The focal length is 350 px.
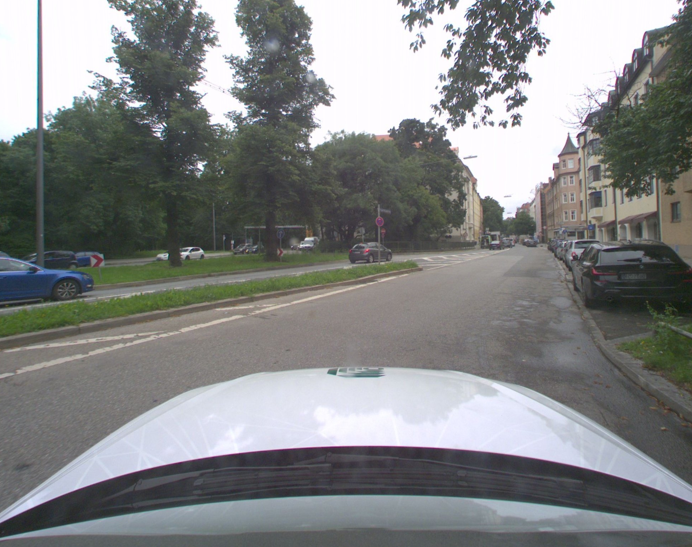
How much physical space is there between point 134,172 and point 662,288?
22.8 metres

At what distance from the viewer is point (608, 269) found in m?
7.02

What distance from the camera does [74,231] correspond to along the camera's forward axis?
4160 centimetres

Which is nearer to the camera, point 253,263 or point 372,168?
point 253,263

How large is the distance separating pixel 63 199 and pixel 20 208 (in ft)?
15.4

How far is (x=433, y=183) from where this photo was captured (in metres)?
53.3

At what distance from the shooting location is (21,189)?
37.6 metres

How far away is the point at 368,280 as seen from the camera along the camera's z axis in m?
13.2

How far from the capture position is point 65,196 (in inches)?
1678

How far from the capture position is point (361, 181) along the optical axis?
3748cm

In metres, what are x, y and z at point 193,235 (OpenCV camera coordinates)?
(-34.68, -8.61, 78.42)

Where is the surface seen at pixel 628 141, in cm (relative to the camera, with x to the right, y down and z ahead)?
(776, -357, 905)

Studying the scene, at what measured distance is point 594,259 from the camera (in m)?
7.51

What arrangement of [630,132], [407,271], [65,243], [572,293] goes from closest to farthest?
[630,132] → [572,293] → [407,271] → [65,243]

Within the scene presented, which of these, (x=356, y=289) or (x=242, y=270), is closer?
(x=356, y=289)

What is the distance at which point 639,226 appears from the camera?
3057cm

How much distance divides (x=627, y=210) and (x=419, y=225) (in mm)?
25010

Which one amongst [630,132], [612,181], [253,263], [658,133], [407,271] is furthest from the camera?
[253,263]

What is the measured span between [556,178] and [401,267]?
7882cm

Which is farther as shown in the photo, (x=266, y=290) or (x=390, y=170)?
(x=390, y=170)

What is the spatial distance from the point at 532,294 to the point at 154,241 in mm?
78991

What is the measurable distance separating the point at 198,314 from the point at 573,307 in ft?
26.6

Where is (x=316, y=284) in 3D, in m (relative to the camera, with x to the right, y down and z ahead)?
(-0.95, 0.33, 11.19)
